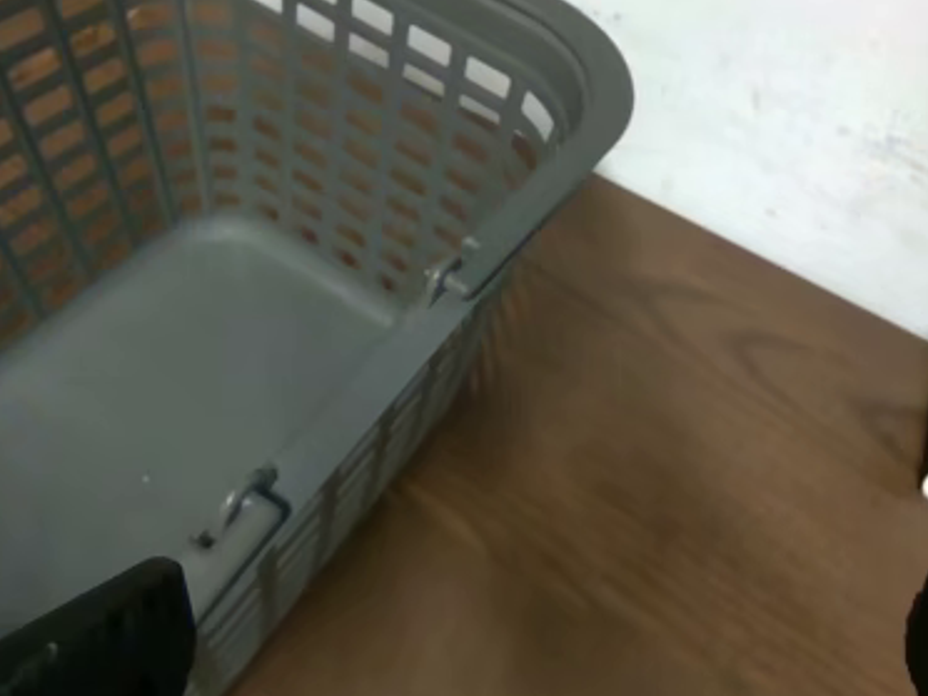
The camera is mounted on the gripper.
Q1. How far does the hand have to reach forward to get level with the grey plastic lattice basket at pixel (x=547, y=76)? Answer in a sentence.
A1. Measured along the approach axis, the fingertips are short of the grey plastic lattice basket at pixel (x=547, y=76) by 31.8 centimeters.

